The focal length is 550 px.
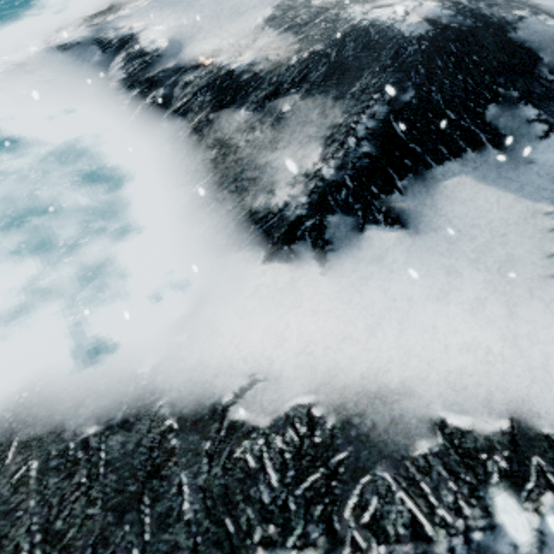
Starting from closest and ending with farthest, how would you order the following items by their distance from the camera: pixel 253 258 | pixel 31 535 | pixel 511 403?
1. pixel 31 535
2. pixel 511 403
3. pixel 253 258

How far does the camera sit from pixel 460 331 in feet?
12.4

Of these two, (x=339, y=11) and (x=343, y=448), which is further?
(x=339, y=11)

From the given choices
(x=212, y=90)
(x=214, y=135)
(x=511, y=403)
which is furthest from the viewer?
(x=212, y=90)

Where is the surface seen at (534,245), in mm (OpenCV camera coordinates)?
(1991, -257, 4111)

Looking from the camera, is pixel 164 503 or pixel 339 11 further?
pixel 339 11

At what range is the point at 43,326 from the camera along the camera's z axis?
4.47 m

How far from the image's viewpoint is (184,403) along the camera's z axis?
12.0ft

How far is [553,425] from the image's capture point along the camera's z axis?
10.7 feet

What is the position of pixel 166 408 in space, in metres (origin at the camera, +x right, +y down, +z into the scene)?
(-0.69, 0.81, 3.64)

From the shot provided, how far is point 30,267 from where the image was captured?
495 centimetres

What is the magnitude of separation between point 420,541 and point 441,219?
7.98ft

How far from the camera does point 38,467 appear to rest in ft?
11.0

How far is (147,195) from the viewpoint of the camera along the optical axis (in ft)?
17.3

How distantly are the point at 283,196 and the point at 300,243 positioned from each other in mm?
503

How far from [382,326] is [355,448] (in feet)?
3.10

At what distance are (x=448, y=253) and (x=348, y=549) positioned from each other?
88.4 inches

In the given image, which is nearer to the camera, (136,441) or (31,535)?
(31,535)

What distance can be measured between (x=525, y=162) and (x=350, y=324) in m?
2.18

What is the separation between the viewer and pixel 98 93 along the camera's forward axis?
20.8 feet

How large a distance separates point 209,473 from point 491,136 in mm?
3573

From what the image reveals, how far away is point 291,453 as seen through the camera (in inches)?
127

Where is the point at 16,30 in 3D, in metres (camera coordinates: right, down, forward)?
(-3.73, -3.59, 7.87)
